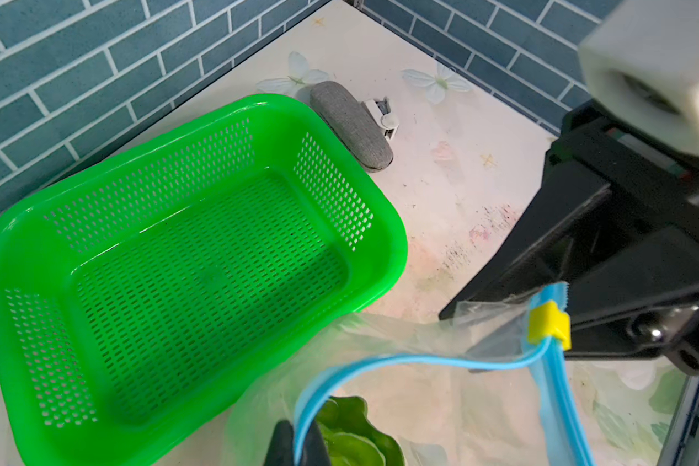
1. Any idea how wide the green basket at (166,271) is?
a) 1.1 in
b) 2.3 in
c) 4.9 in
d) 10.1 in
d
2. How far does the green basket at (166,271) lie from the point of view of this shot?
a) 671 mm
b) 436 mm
b
